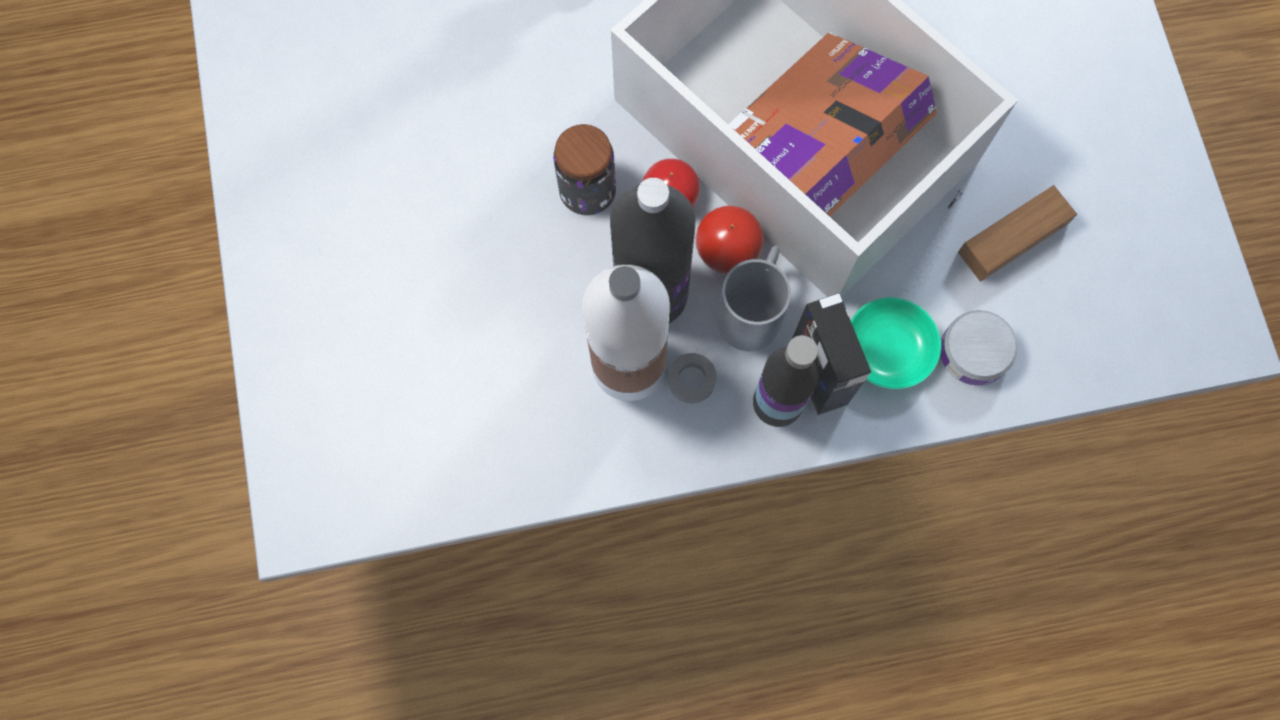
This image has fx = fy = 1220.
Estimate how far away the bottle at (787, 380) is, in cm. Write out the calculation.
Physical size ≈ 5.8 cm
Edges: (763, 368), (812, 393)
Size in pixels = √((812 - 763)² + (393 - 368)²) = 55 px
Distance = focal length · physical size / size in pixels = 1220 · 5.8 / 55 = 128.7 cm
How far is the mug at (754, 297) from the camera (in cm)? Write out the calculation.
Physical size ≈ 10.8 cm
Edges: (745, 350), (762, 260)
Size in pixels = √((762 - 745)² + (350 - 260)²) = 92 px
Distance = focal length · physical size / size in pixels = 1220 · 10.8 / 92 = 143.2 cm
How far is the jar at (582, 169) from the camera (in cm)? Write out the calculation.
Physical size ≈ 6.8 cm
Edges: (555, 171), (614, 167)
Size in pixels = √((614 - 555)² + (171 - 167)²) = 59 px
Distance = focal length · physical size / size in pixels = 1220 · 6.8 / 59 = 140.6 cm
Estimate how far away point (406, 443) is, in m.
1.426
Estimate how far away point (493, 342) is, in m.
1.457
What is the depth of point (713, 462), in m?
1.418
